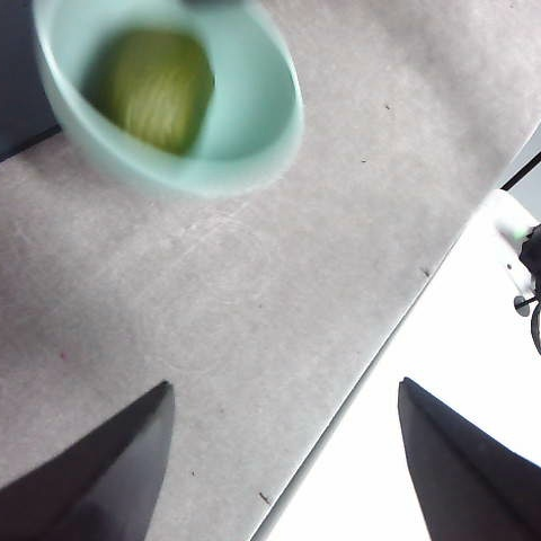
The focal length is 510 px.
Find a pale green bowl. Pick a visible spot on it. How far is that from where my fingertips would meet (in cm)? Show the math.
Where the fingertips would meet: at (292, 394), depth ≈ 12.3 cm
Pale green bowl: at (248, 143), depth ≈ 30.0 cm
Forward = object depth − fingertip depth = 30.0 − 12.3 = 17.7 cm
Right of the fingertips ≈ -2.4 cm
Down from the fingertips ≈ -10.5 cm
Total distance = √(forward² + right² + down²) = √(17.7² + (-2.4)² + (-10.5)²) = 20.7 cm
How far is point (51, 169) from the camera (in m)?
0.315
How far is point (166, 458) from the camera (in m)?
0.113
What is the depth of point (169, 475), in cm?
28.8
